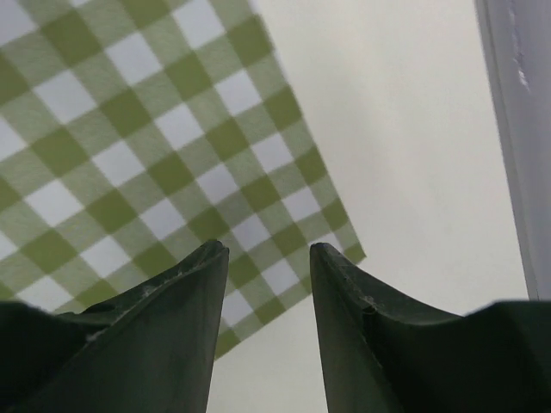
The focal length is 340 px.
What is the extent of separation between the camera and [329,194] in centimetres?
28.3

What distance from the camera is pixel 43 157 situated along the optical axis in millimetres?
207

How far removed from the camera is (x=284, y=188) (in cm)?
27.0

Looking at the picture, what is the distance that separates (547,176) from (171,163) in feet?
1.331

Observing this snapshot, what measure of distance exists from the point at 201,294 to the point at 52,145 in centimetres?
17.1

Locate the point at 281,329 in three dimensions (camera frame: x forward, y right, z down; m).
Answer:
(0.320, 0.009, 0.117)

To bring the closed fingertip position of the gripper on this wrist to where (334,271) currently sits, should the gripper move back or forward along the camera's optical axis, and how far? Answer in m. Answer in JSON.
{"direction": "back", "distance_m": 0.048}

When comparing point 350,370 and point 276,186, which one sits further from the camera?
point 276,186

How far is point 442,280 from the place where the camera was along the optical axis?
387mm

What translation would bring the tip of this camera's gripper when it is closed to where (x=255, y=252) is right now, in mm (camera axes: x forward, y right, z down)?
(132, -11, 20)

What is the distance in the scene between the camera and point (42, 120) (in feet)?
0.659

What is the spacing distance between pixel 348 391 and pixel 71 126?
21.3 centimetres

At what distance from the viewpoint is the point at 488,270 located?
16.41 inches

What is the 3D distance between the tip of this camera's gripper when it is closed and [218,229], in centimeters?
12.2

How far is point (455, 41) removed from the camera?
0.288m

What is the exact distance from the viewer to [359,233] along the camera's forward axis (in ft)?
1.042

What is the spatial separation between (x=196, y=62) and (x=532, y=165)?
0.383m

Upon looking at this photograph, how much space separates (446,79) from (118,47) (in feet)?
0.873

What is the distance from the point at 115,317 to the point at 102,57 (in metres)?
0.190

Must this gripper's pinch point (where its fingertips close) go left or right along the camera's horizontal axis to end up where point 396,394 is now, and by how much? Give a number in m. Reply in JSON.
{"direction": "right", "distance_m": 0.024}

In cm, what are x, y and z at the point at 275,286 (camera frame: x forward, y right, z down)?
(29.4, 0.4, 7.0)

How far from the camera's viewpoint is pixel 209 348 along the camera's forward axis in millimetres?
110

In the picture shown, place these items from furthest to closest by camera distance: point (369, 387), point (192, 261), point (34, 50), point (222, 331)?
point (222, 331)
point (34, 50)
point (192, 261)
point (369, 387)

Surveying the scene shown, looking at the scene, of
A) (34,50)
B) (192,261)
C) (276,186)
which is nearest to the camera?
(192,261)

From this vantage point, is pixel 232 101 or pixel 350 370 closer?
pixel 350 370

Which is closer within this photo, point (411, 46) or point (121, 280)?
point (121, 280)

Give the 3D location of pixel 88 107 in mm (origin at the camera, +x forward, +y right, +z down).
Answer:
(208, -114, -62)
